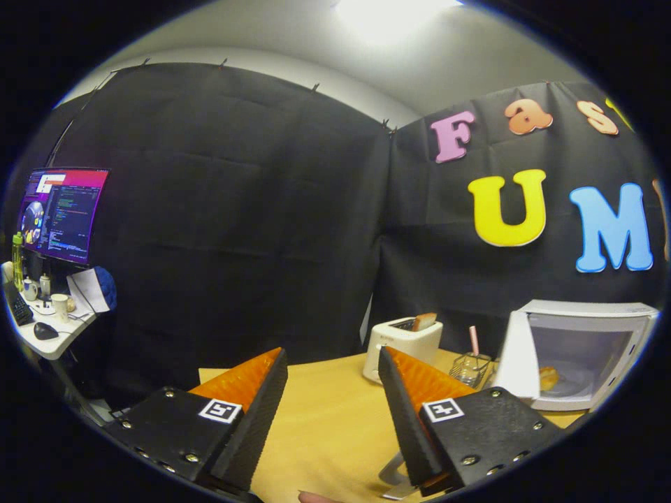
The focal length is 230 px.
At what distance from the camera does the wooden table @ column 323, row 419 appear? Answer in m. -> 0.31 metres.
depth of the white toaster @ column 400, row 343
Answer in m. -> 0.42 metres.
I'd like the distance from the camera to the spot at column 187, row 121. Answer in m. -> 0.64 metres.
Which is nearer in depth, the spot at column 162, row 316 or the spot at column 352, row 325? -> The spot at column 162, row 316.
